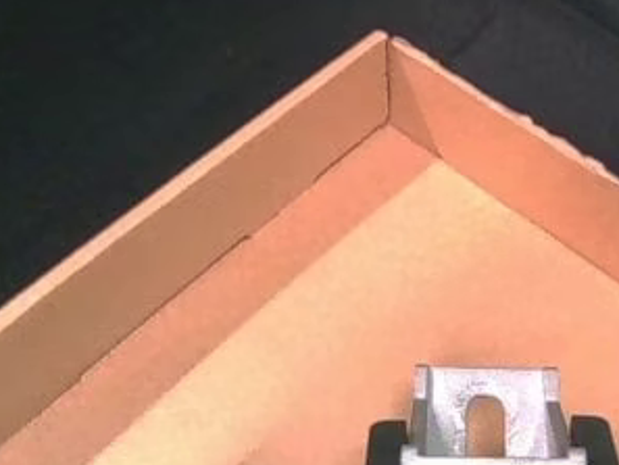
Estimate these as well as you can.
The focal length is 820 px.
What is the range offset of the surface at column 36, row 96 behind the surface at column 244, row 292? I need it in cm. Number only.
5.3

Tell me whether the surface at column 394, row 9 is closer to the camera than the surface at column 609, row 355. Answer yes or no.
no

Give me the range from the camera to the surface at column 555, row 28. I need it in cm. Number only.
30.9

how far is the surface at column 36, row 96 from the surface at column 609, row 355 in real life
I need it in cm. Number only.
21.6

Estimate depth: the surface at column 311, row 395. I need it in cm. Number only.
23.5

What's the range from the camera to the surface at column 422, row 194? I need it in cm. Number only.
26.9

